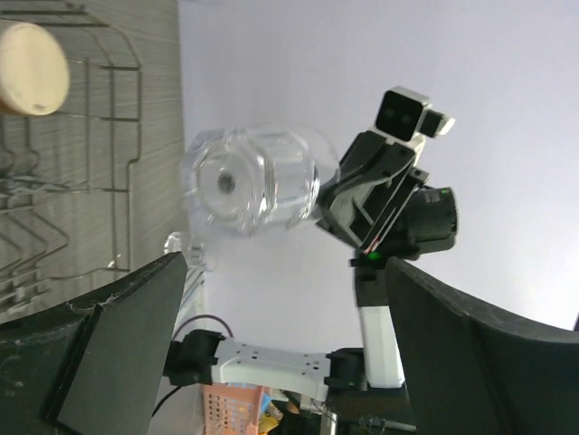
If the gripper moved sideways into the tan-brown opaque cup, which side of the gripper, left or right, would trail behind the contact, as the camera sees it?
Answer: right
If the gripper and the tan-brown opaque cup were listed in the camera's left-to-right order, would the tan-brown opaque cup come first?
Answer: yes
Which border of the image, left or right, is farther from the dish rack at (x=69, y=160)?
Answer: right
